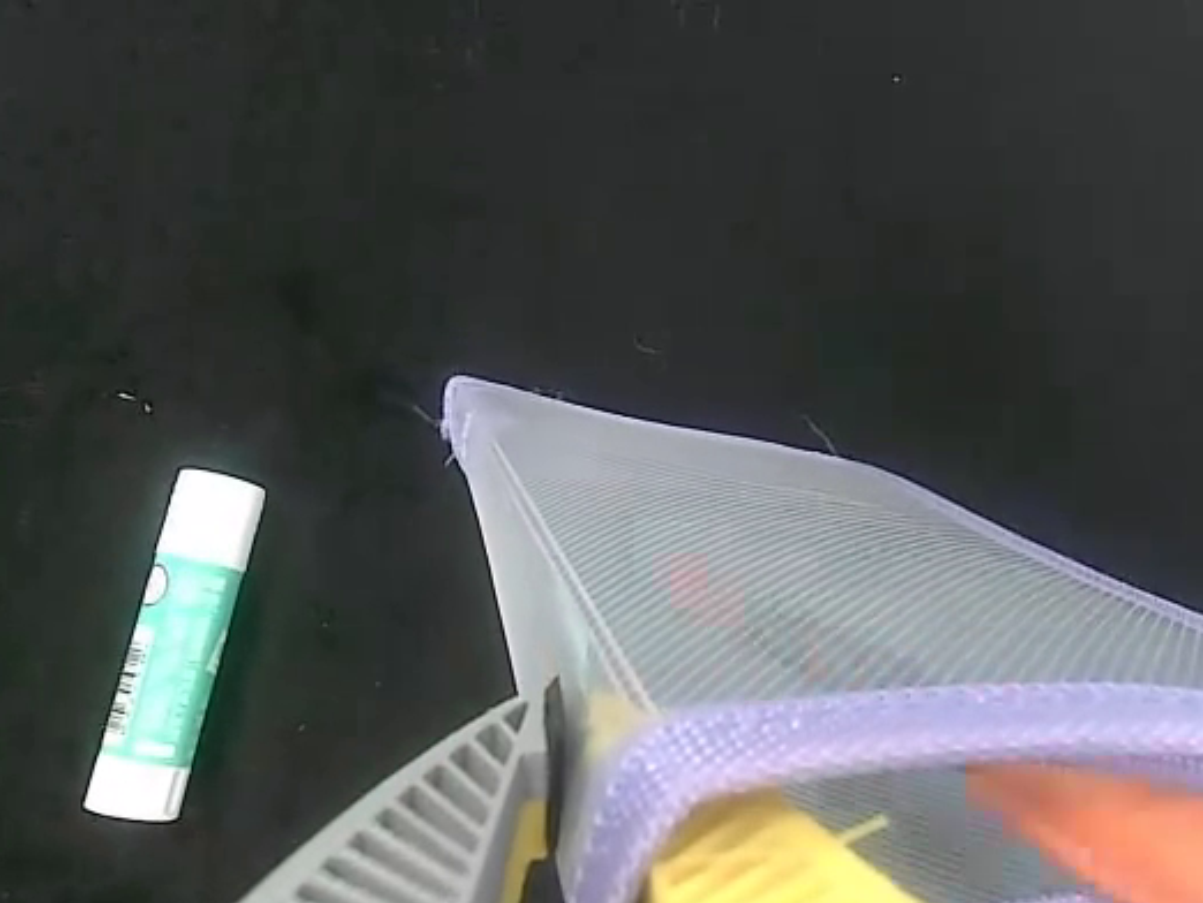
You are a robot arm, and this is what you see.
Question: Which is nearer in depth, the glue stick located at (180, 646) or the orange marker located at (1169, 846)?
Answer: orange marker

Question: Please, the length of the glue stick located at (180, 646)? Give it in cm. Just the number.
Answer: 8.3

